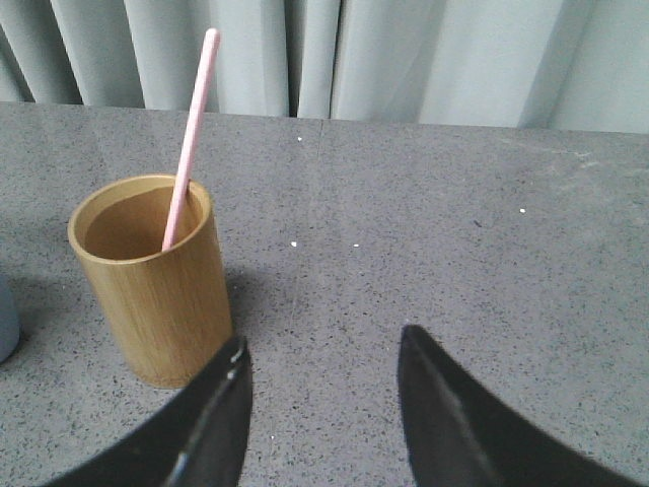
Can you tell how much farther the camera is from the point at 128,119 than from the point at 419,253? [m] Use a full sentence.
Compared with the point at 419,253, the point at 128,119 is farther from the lens by 0.169 m.
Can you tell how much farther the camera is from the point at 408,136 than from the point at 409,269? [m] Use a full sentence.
Compared with the point at 409,269, the point at 408,136 is farther from the lens by 0.164 m.
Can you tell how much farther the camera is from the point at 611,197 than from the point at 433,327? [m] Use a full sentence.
Compared with the point at 433,327, the point at 611,197 is farther from the lens by 0.126 m.
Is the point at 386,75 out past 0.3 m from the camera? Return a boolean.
True
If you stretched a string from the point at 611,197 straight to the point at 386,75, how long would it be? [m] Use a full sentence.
Measured in 3D, the distance from the point at 611,197 to the point at 386,75 is 0.283 m.
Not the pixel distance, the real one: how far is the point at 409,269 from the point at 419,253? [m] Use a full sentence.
The real-world distance between the point at 409,269 and the point at 419,253 is approximately 0.024 m.
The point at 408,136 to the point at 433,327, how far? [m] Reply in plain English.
Straight-line distance, the point at 408,136 to the point at 433,327: 0.285 m.
